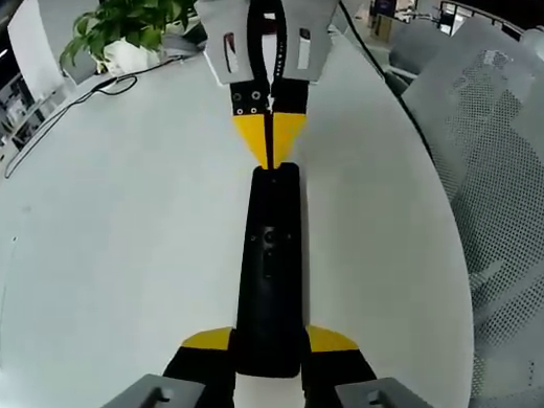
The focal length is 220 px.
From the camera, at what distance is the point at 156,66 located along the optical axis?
44.6 centimetres

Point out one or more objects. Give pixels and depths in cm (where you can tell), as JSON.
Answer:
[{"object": "long black remote", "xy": [268, 253], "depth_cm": 15.1}, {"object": "potted plant", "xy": [129, 18]}, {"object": "white table", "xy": [113, 264], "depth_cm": 15.2}, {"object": "dark cable", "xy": [82, 96]}, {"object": "grey mesh chair", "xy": [511, 211]}]

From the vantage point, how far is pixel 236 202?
0.593ft

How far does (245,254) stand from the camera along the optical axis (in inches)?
6.02

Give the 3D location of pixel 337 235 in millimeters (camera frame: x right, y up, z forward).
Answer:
(49, -23, 158)

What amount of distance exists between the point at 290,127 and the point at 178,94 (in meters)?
0.26

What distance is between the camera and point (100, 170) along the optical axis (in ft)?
0.74

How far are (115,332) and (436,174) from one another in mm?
337

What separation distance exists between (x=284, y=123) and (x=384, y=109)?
19.4 cm

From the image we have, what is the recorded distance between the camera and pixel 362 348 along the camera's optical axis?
11.1 cm

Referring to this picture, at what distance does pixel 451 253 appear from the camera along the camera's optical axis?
0.459 feet

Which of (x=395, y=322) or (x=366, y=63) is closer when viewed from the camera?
(x=395, y=322)

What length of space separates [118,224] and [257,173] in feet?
0.47

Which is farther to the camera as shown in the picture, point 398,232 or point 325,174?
point 325,174

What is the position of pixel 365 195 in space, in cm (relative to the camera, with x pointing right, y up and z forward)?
(8.0, 0.8, 17.8)

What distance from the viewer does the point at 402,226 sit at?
6.25 inches

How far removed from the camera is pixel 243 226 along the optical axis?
168 millimetres

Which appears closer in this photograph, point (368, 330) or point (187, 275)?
point (368, 330)
